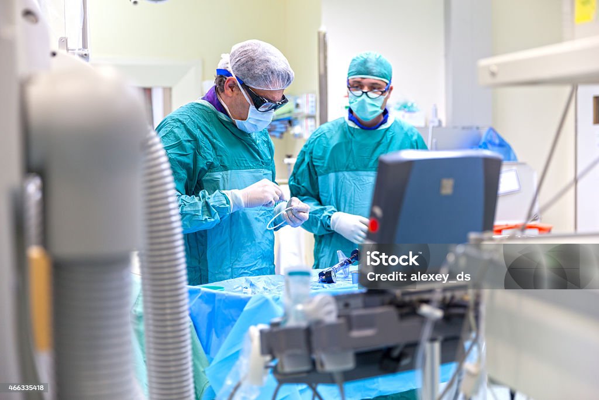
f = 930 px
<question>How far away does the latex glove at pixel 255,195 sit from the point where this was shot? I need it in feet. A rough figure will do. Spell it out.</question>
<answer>Ten feet.</answer>
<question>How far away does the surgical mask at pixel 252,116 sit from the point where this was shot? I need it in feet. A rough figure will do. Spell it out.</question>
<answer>Eleven feet.</answer>
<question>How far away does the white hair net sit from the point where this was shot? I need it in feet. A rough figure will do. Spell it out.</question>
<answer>Eleven feet.</answer>
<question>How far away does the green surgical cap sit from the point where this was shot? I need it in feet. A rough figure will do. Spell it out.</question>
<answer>Twelve feet.</answer>
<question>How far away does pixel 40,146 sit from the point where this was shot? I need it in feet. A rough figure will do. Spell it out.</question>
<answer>Six feet.</answer>
